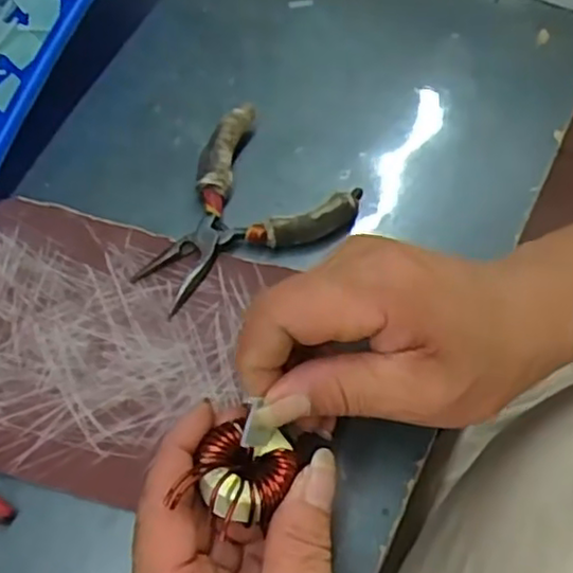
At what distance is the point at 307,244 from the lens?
0.38 m

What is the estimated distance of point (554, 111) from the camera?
422mm

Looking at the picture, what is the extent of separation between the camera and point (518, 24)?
453 mm

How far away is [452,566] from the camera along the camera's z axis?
32.4 centimetres

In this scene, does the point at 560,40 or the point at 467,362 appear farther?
the point at 560,40

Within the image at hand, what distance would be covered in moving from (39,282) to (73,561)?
143mm

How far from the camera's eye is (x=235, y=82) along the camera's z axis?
0.43 metres

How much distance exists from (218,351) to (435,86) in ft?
0.69

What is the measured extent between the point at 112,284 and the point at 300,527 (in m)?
0.18

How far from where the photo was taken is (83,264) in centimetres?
38.0

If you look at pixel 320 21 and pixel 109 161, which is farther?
pixel 320 21

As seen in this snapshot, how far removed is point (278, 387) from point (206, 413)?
0.118 ft

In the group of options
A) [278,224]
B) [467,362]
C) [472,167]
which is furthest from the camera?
[472,167]

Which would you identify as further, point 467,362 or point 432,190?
point 432,190

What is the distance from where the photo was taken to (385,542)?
31.9 centimetres

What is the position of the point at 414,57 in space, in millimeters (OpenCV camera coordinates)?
(80, -143, 442)

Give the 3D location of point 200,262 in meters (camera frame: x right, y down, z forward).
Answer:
(-0.045, -0.013, 0.371)

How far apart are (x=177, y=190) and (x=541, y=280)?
0.21m

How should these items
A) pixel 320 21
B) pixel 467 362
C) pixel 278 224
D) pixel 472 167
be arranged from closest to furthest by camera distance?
1. pixel 467 362
2. pixel 278 224
3. pixel 472 167
4. pixel 320 21

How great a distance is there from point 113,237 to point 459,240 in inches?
7.56

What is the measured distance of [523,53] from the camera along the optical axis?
0.44 m

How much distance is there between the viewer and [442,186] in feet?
1.33

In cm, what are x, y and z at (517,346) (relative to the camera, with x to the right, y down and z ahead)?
(9.1, 2.4, 27.8)
